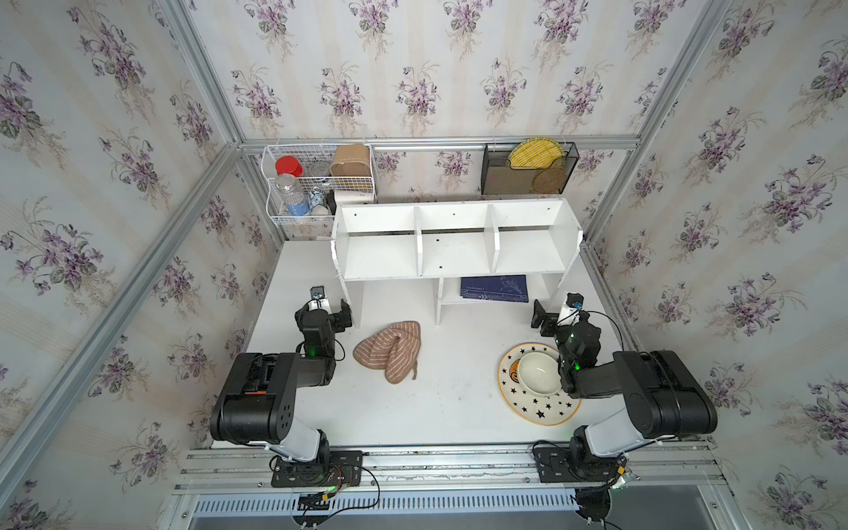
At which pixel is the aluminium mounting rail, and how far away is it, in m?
(675, 467), 0.758 m
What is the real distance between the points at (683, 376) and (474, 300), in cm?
49.2
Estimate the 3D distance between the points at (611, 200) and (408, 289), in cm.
76.8
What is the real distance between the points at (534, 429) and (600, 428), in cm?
22.3
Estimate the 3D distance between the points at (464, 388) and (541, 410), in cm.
20.1
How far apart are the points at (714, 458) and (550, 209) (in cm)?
70.6
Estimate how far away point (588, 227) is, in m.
1.25
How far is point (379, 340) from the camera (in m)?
0.90
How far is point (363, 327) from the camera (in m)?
0.99
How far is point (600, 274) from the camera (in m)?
1.17
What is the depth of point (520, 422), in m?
0.81
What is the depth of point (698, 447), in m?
0.79
